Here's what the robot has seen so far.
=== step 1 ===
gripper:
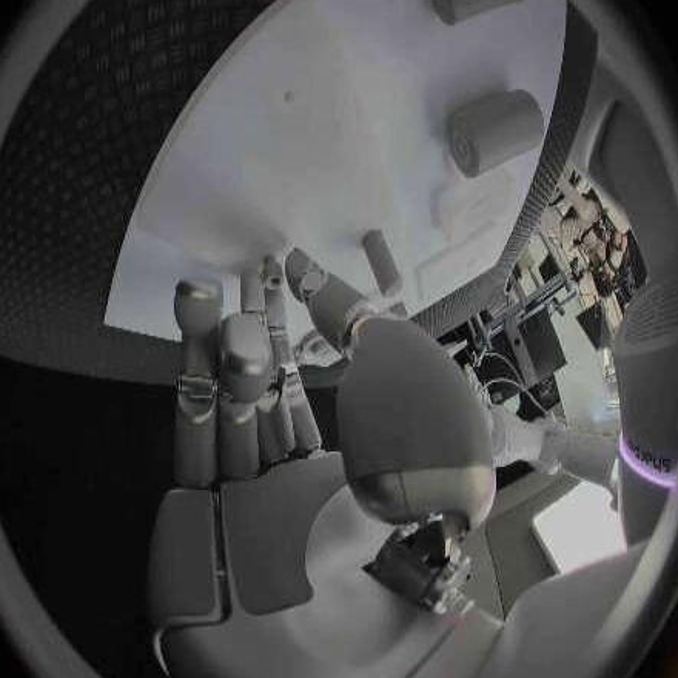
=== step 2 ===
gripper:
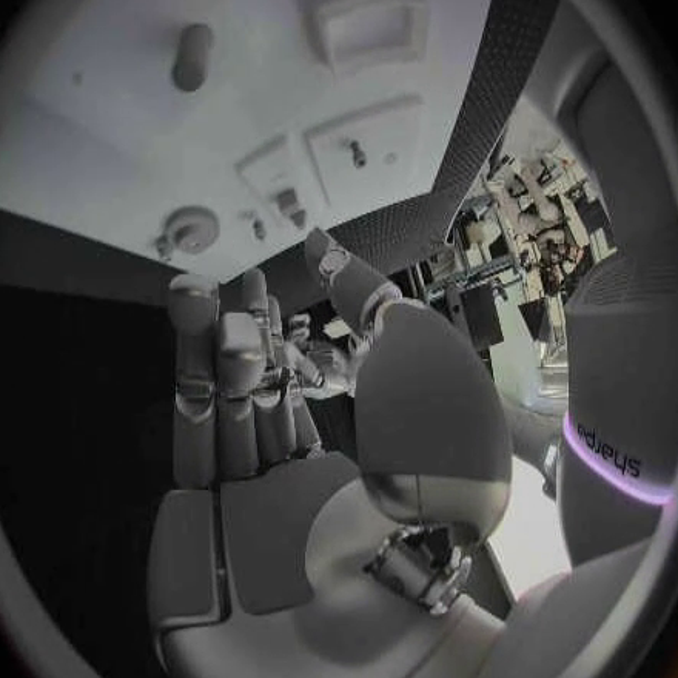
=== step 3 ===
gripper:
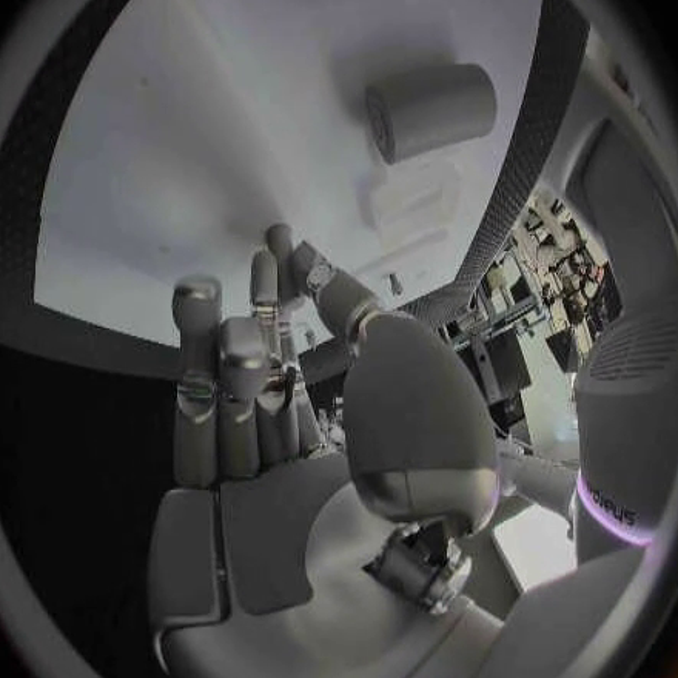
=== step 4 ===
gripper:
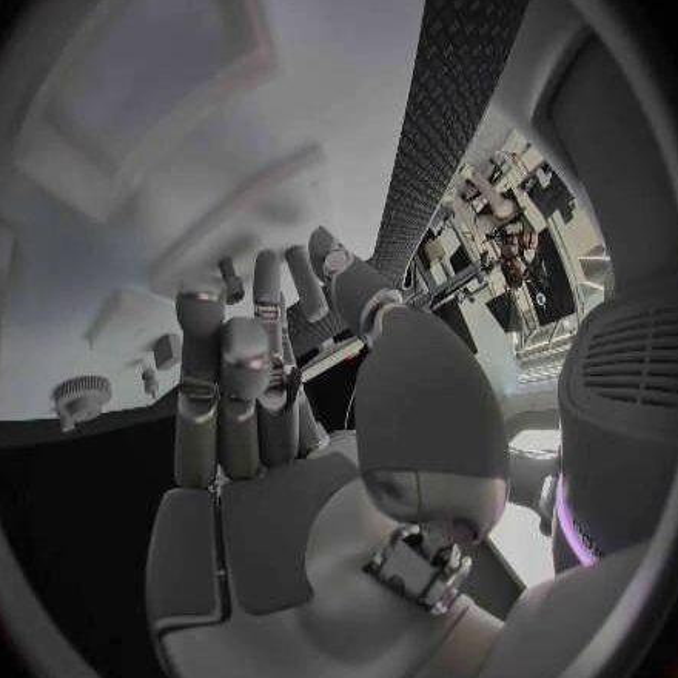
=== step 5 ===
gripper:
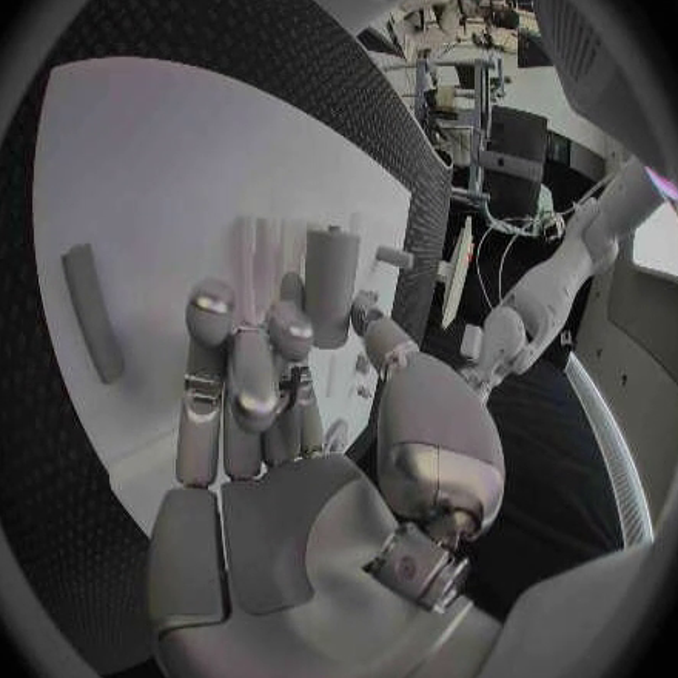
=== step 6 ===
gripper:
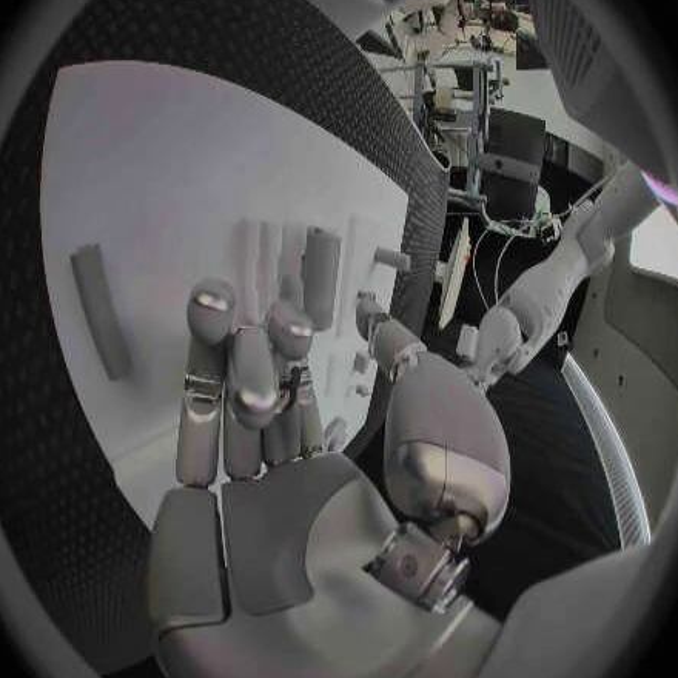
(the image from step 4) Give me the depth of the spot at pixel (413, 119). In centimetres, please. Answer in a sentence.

I'd say 9.5 centimetres.

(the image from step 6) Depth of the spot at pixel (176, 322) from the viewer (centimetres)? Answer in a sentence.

It's about 9.5 centimetres away.

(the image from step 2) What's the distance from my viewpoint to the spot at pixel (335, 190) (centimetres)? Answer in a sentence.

I'd say 22.4 centimetres.

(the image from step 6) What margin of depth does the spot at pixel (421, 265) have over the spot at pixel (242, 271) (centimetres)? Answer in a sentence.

I'd say 35.4 centimetres.

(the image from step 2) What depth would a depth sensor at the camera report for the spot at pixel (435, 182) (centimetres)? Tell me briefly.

Depth: 26.6 centimetres.

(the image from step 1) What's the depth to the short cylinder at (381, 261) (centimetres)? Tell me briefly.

13.2 centimetres.

